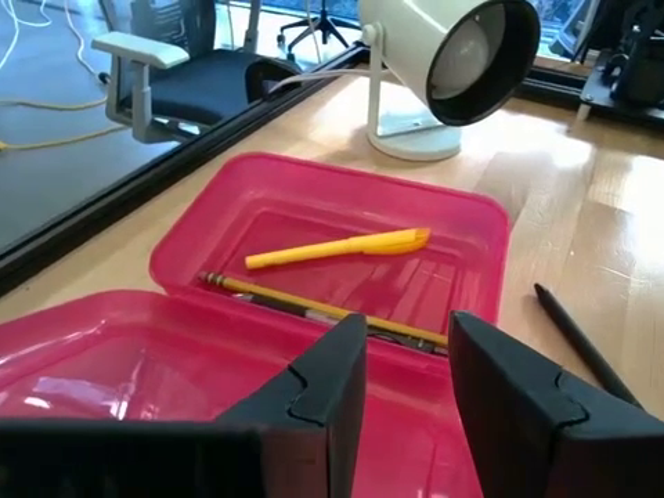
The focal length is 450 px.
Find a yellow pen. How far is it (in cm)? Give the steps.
Position in the image: (342, 249)
Edges: (245, 263), (430, 238)
Apparent span = √((430 − 245)² + (263 − 238)²) = 187 px
Real span ≈ 13.7 cm
Distance from the camera = focal length × real span / apparent span = 450 × 13.7 / 187 = 33.0 cm
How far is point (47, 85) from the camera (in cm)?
253.4
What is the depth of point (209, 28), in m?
1.60
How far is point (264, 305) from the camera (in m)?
0.30
